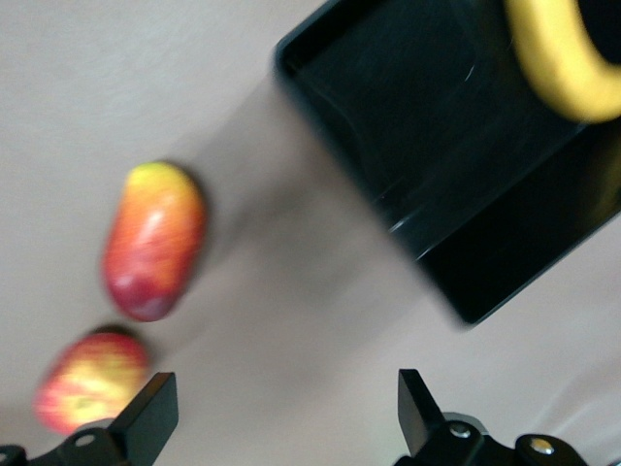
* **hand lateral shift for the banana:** Right by 8.3 in
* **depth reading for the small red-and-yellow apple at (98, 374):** 11.0 in
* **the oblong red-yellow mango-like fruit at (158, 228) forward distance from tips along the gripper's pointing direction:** 3.8 in
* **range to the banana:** 11.7 in
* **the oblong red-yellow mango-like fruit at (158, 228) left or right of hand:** Left
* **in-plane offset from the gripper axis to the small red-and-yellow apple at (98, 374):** Left by 6.0 in / down by 2.0 in
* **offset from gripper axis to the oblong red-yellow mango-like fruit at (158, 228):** Left by 3.8 in / up by 2.4 in
